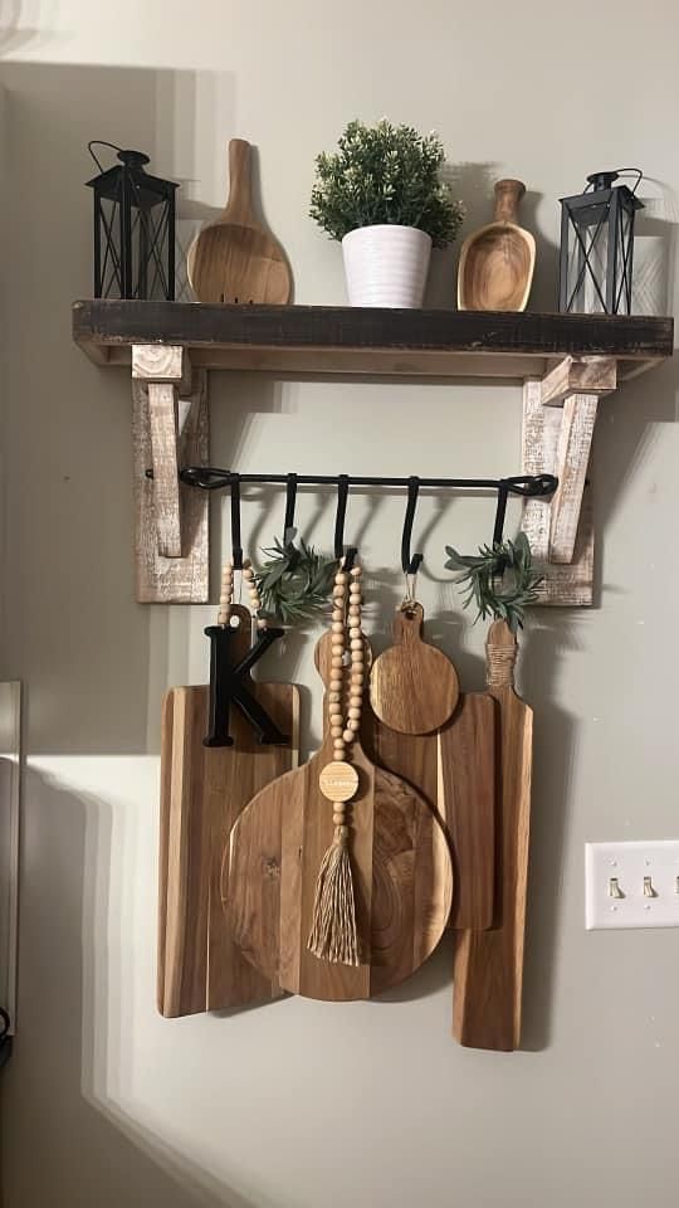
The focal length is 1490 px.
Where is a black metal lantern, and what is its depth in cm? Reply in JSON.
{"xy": [132, 229], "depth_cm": 185.3}
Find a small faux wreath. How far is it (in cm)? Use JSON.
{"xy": [498, 580], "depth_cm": 191.9}
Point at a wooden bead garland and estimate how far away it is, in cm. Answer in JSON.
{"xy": [342, 777], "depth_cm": 185.0}
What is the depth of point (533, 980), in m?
1.963
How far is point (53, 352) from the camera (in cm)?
189.5
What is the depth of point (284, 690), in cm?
189.5
